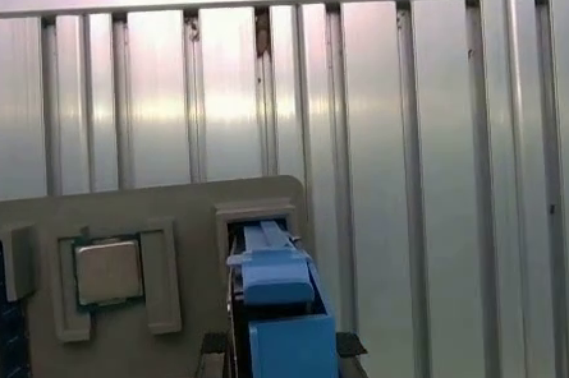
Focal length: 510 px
Edge to edge, the square silver processor chip spans 32 mm.
The z-distance from the camera to the square silver processor chip is 261 mm.
